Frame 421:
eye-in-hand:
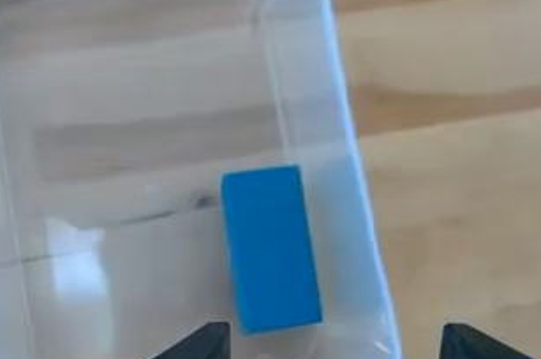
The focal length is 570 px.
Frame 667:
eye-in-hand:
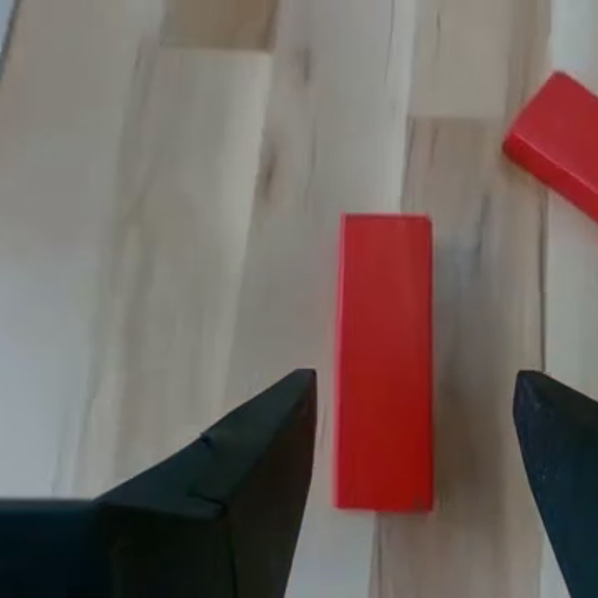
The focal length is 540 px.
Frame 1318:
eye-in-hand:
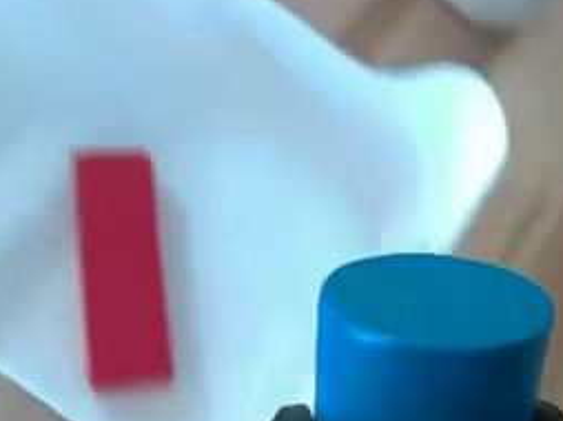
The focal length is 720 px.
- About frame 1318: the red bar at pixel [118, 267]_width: 2.4 cm
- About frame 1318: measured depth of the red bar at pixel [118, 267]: 22.2 cm
